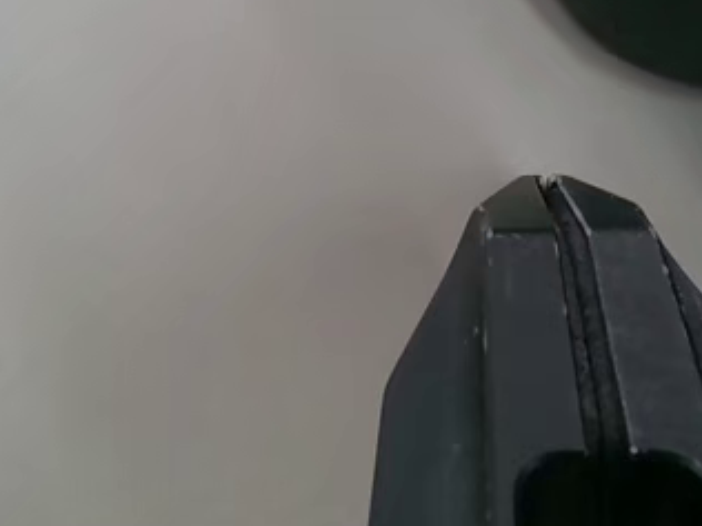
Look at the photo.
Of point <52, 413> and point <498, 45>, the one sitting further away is point <498, 45>.
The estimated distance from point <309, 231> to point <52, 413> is 3.4 cm.
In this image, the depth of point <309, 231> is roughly 10.7 cm.
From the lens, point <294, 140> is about 11.4 cm away.
